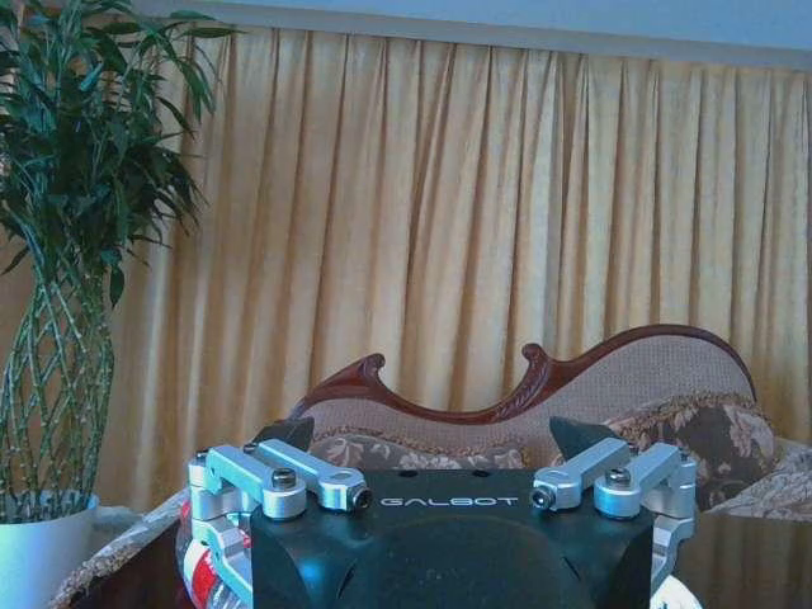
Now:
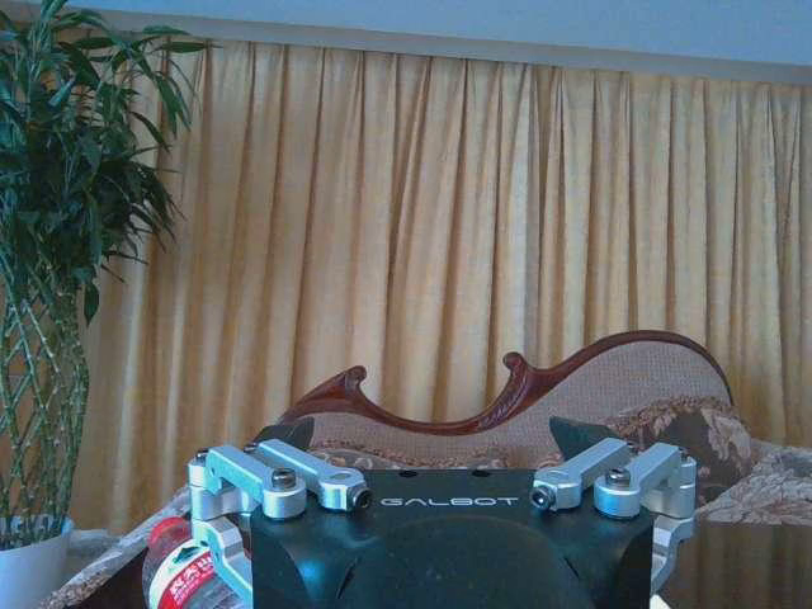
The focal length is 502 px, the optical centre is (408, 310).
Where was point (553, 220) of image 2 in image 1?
[576, 210]
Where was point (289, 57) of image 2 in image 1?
[313, 43]
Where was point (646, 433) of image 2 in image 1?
[666, 427]
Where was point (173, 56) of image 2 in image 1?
[198, 41]
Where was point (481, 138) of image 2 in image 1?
[504, 127]
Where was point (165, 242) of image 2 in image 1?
[188, 227]
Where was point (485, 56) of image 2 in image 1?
[510, 43]
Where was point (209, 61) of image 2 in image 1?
[234, 47]
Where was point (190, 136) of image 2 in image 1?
[214, 122]
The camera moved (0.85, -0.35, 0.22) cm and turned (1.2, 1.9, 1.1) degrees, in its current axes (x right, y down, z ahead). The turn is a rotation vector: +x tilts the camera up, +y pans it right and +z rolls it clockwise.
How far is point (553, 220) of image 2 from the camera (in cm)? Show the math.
In image 1: (576, 210)
Lens distortion: small
With the camera's turn undone = (576, 210) rotated by (-1.2, -1.9, -1.1) degrees = (555, 219)
Shift in x = 555 − 553 = 2 px, too small to triangulate
Depth ≈ 239.0 cm
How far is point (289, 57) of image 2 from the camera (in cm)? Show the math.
In image 1: (313, 43)
Lens distortion: small
With the camera's turn undone = (313, 43) rotated by (-1.2, -1.9, -1.1) degrees = (292, 57)
Shift in x = 292 − 289 = 3 px, too small to triangulate
Depth ≈ 234.8 cm
